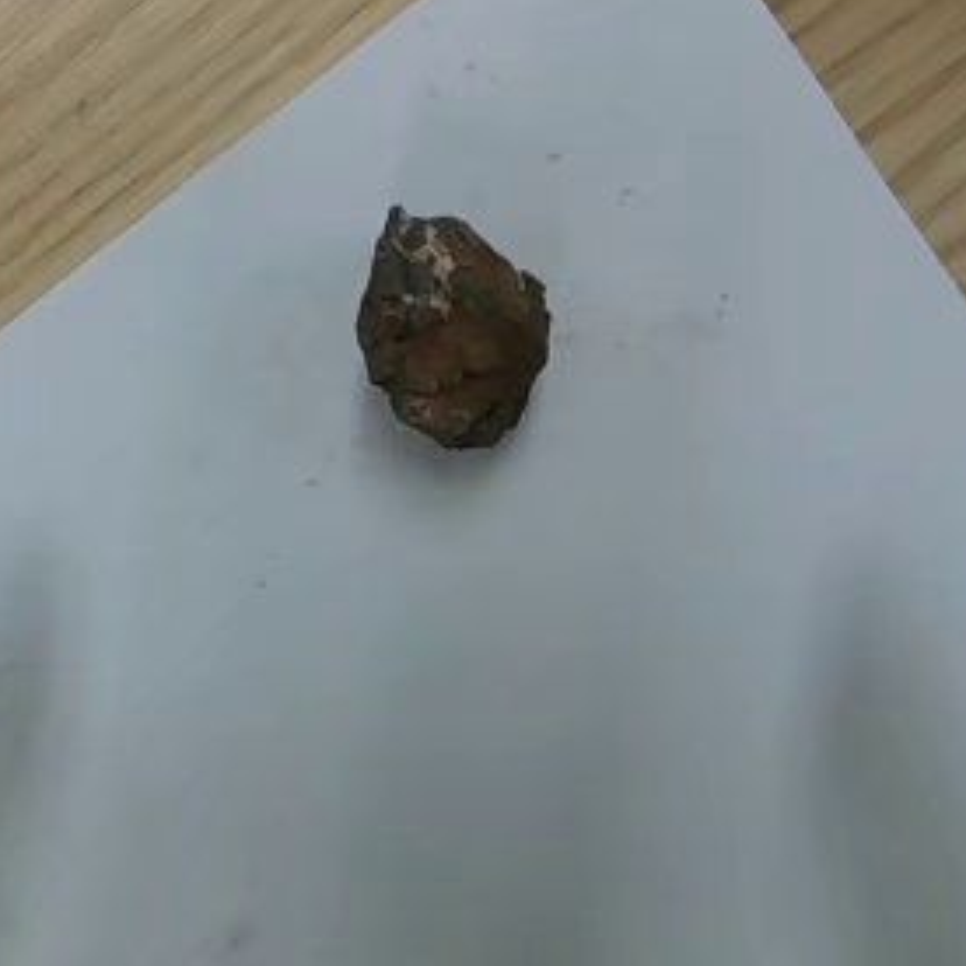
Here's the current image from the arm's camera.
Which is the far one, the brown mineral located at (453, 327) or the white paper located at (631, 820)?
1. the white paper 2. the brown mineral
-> 1. the white paper
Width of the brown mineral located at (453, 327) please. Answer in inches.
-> 0.8 inches
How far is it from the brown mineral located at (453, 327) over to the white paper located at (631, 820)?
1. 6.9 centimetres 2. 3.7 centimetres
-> 1. 6.9 centimetres
